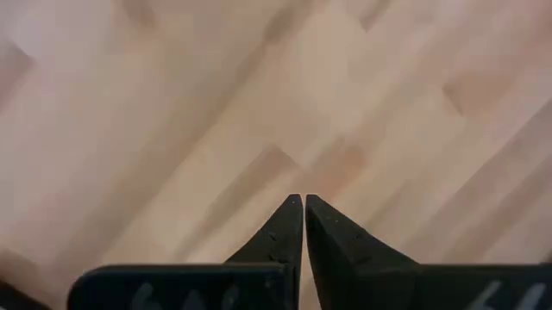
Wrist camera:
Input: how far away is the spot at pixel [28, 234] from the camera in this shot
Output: Roughly 26.5 cm.
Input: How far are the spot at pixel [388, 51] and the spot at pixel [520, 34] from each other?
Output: Roughly 12.4 cm.
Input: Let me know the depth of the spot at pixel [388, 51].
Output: Roughly 24.9 cm.
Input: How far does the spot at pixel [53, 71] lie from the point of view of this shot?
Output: Roughly 23.5 cm.
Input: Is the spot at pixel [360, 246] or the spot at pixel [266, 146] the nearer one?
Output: The spot at pixel [360, 246].
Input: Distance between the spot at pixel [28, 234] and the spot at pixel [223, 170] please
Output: Roughly 19.7 cm.
